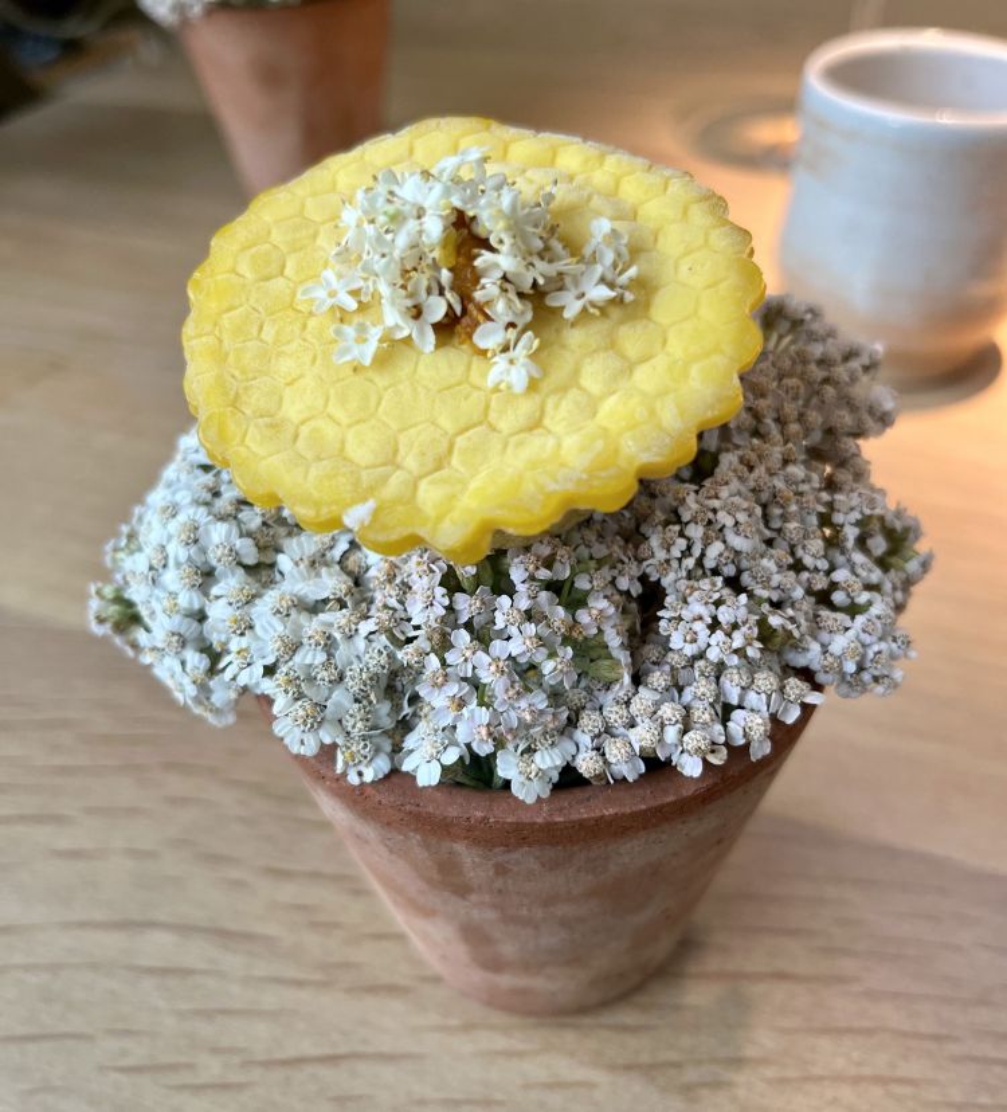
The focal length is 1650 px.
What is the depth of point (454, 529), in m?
0.18
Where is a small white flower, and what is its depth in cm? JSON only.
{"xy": [582, 293], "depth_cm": 18.9}
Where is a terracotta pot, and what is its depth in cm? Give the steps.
Location: (545, 870)
Edge pixels: (372, 878), (718, 862)
Span in the image = sqrt((718 - 372)^2 + (878 - 862)^2) = 346 px
Actual span ≈ 4.4 cm
Distance from the camera = focal length * actual span / span in the image = 1650 * 4.4 / 346 = 21.0 cm
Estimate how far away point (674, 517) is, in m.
0.21
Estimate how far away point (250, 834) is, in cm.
26.9
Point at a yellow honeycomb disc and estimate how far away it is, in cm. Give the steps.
Location: (445, 396)
Edge pixels: (187, 396), (751, 312)
Span in the image = sqrt((751 - 187)^2 + (396 - 312)^2) = 570 px
Actual span ≈ 6.5 cm
Distance from the camera = focal length * actual span / span in the image = 1650 * 6.5 / 570 = 18.8 cm
